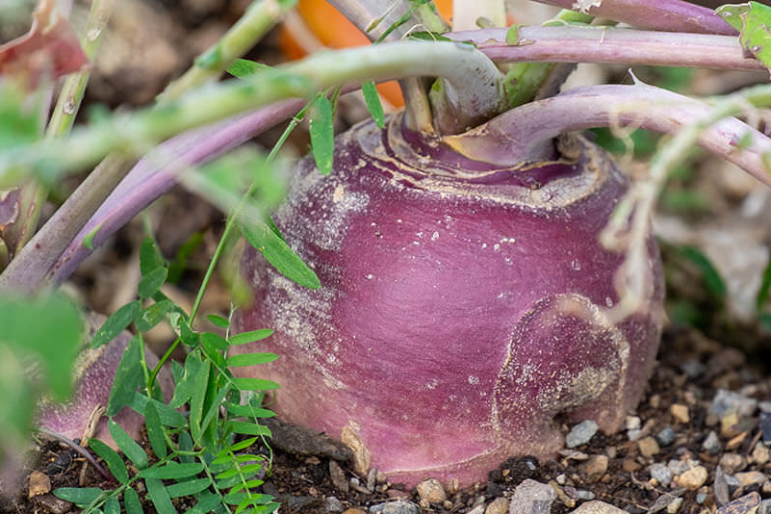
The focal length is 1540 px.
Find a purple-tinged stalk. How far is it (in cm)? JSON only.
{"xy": [609, 45], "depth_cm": 42.4}
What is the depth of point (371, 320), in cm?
43.9
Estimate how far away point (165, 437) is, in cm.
42.0
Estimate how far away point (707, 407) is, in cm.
51.7
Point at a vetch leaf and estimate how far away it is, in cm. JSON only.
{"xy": [322, 134], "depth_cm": 39.7}
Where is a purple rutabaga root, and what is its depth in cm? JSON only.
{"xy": [451, 305], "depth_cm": 43.6}
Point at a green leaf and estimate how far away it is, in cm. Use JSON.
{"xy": [127, 375], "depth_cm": 42.1}
